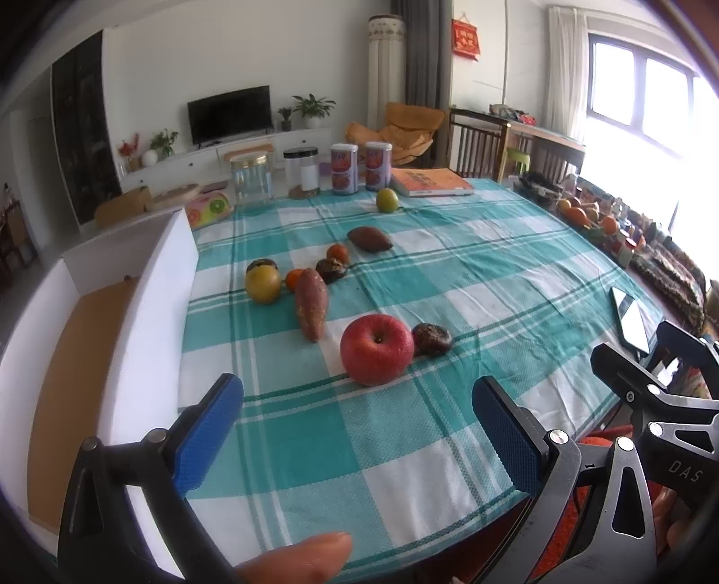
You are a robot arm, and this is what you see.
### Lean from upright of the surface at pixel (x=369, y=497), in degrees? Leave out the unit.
90

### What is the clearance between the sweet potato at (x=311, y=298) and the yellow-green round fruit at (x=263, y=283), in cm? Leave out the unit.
2.8

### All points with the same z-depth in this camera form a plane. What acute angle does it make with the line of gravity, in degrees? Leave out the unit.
40

